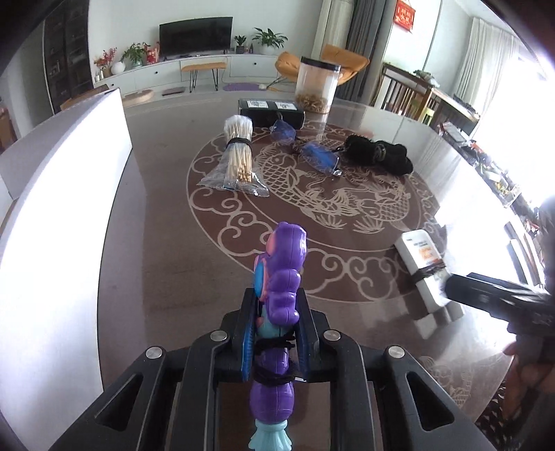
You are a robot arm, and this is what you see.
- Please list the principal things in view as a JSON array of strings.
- ["black gripper", "purple and teal object", "patterned dark tabletop", "clear packet of thin sticks", "white box with a black band", "hand", "black screen", "potted plants", "orange-brown chairs", "curtains"]
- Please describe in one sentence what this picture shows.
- A black gripper is positioned at a purple and teal object above a dark, patterned tabletop on which several small items lie, with a hand at the right and a bright room in the background.
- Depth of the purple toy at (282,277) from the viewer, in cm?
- 9.4 centimetres
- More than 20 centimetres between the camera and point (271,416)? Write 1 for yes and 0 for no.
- 0
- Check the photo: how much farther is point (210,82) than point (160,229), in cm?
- 179.4 centimetres
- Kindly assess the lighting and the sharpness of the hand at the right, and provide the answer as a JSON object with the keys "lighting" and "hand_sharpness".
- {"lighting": "bright, with strong light from the right", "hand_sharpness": "blurred"}
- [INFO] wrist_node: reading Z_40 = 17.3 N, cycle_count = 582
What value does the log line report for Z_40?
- 17.3 N
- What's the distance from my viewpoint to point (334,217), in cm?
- 21.2 centimetres
